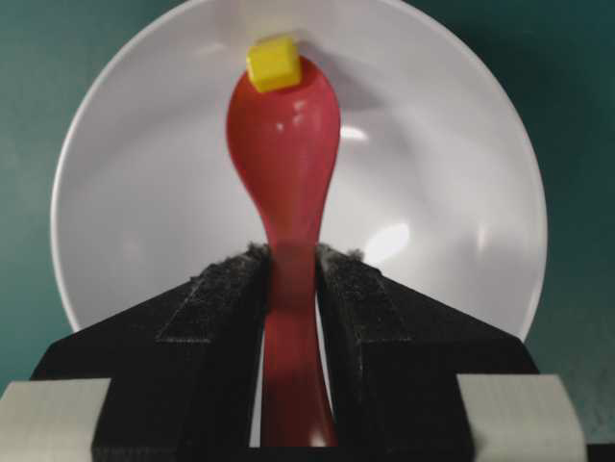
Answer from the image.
**Question:** Could you work out the distance between the red spoon near 285,163 and the spot at pixel 612,239? Give it in mm. A rough figure will do. Number only.
**Answer:** 141

**Question:** Please determine how far apart the yellow block near 274,64 and the spot at pixel 342,24 are. Give it in mm. A rough figure will do. Number only.
**Answer:** 26

**Question:** For my depth test, please say which of the red spoon near 285,163 and the spot at pixel 93,40 is the farther object.
**Answer:** spot at pixel 93,40

**Question:** Need to know the nearer one: the spot at pixel 293,257 or the yellow block near 274,64.
**Answer:** spot at pixel 293,257

**Question:** The spot at pixel 258,17 and the spot at pixel 612,239: which one is nearer to the camera?
**Answer:** spot at pixel 258,17

**Question:** Find the depth of the spot at pixel 342,24. Give it in mm. A rough figure will do. Number only.
**Answer:** 191

**Question:** Depth to the spot at pixel 500,341, please. Give it in mm. A rough figure will do. Number only.
**Answer:** 84

**Question:** Measure the spot at pixel 293,257 to the spot at pixel 258,17, straight line. Give it in mm. A rough figure will do. Number only.
**Answer:** 84

